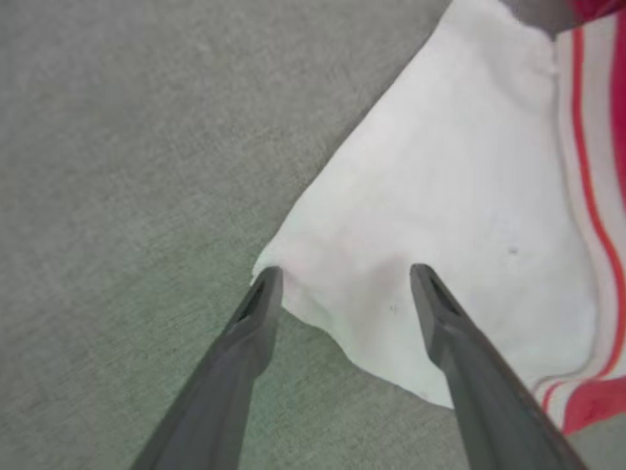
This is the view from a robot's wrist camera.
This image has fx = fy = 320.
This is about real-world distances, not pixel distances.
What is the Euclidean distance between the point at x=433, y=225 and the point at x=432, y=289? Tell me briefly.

Somewhere around 40 mm.

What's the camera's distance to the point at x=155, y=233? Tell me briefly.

About 115 mm from the camera.

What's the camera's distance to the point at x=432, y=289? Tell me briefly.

Depth: 83 mm.

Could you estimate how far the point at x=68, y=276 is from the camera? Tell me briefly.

About 116 mm.

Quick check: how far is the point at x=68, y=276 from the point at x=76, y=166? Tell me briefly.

~38 mm

